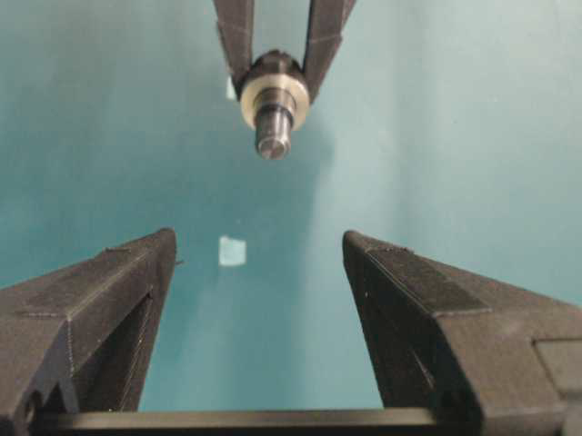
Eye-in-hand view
For pixel (276, 104) and pixel (571, 317), how much farther from the camera is the first? In centimetres, please. Just the number.
9.4
Measure the straight-line distance from pixel (346, 68) to pixel (454, 293). In centimetres, please. Just the number.
21.5
Find the distance between pixel (466, 29) and pixel (276, 104). In centimetres, please. Just the number.
17.1
Which is further into the scene, pixel (454, 293) or pixel (346, 68)?
pixel (346, 68)
